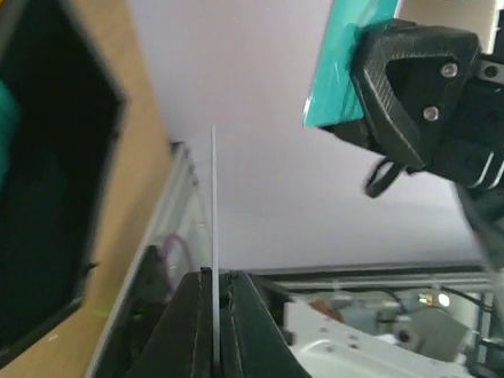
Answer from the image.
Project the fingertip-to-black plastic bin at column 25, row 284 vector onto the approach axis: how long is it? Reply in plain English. About 10.6 cm along the axis.
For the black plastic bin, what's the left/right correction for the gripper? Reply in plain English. Probably 9.9 cm to the left.
